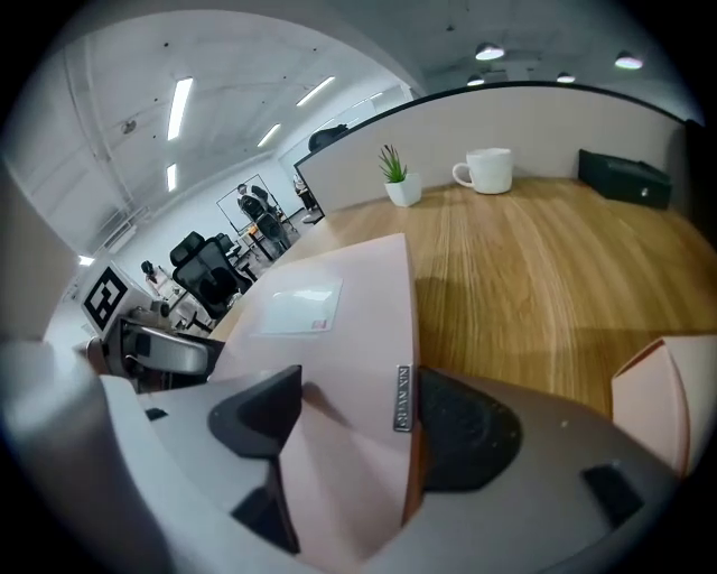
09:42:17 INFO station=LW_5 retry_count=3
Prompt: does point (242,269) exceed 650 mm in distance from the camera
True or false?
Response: true

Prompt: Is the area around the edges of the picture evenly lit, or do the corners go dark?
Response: The corners go black, as is typical of a fisheye lens.

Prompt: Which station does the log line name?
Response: LW_5

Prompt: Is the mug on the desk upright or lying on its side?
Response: Upright

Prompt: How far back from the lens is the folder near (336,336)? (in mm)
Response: The depth is 108 mm.

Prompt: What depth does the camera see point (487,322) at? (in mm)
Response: 130 mm, roughly.

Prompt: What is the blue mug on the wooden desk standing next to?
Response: The mug is white, not blue, and it stands next to a small potted plant.

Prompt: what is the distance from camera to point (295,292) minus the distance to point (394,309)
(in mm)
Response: Close to 41 mm.

